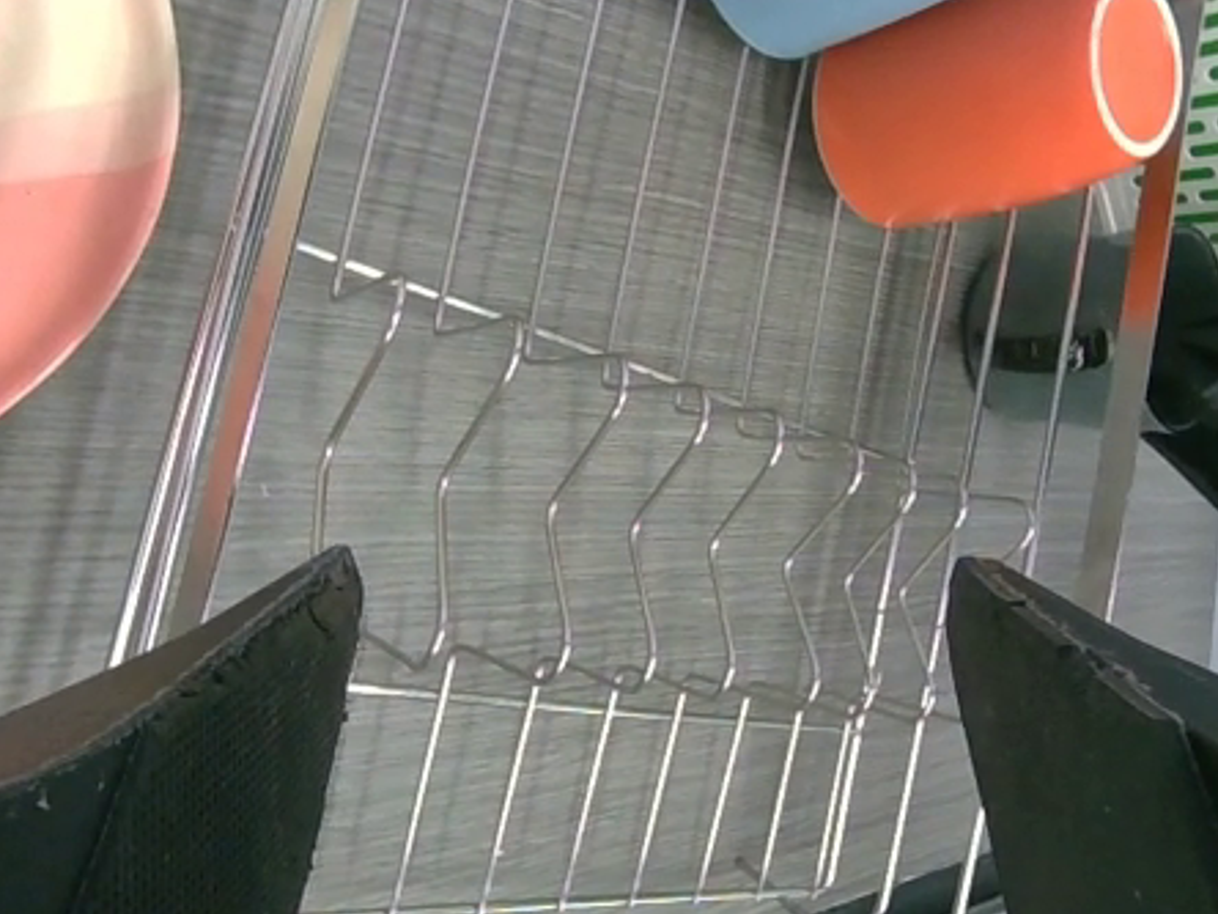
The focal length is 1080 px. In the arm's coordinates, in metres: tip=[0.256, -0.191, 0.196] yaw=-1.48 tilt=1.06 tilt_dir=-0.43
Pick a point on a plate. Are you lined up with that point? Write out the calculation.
Plate: at (17, 256)
Where the gripper would land, going straight down: (217, 507)
Error right in the picture: about -0.047 m
Error up in the picture: about 0.060 m
Picture right, in the arm's axes = (cos(yaw), sin(yaw)) = (cos(-1.48), sin(-1.48)) = (0.091, -0.996)
Picture up, in the arm's axes = (-sin(yaw), cos(yaw)) = (0.996, 0.091)
Move = error right * picture right + error up * picture up = -0.047 * (0.091, -0.996) + 0.060 * (0.996, 0.091) = (0.055, 0.052) m
Goal = tip + move = (0.256, -0.191) + (0.055, 0.052) = (0.311, -0.139) m
Length of the move = sqrt(0.055^2 + 0.052^2) = 0.076 m
Lined up (within 0.02 m)? 0.076 >= 0.02, so no
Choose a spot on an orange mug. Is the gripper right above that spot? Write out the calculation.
Orange mug: at (1030, 86)
Where the gripper would land, going straight down: (217, 507)
Error right in the picture: about 0.203 m
Error up in the picture: about 0.124 m
Picture right, in the arm's axes = (cos(yaw), sin(yaw)) = (cos(-1.48), sin(-1.48)) = (0.091, -0.996)
Picture up, in the arm's axes = (-sin(yaw), cos(yaw)) = (0.996, 0.091)
Move = error right * picture right + error up * picture up = 0.203 * (0.091, -0.996) + 0.124 * (0.996, 0.091) = (0.142, -0.191) m
Goal = tip + move = (0.256, -0.191) + (0.142, -0.191) = (0.398, -0.382) m
Length of the move = sqrt(0.142^2 + (-0.191)^2) = 0.238 m
Lined up (within 0.02 m)? 0.238 >= 0.02, so no
